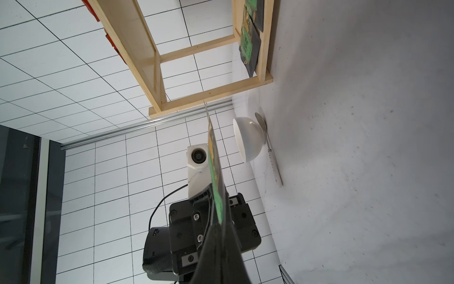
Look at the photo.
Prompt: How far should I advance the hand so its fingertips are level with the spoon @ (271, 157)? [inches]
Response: 10.6 inches

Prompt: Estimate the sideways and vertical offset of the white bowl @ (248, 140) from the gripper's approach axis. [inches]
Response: 2.6 inches right and 3.2 inches down

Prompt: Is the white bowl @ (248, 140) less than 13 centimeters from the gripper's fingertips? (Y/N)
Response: N

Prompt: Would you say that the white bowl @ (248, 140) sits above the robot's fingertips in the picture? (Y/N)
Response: Y

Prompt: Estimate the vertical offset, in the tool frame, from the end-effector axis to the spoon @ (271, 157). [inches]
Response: 4.5 inches down

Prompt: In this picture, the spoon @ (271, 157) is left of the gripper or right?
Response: right

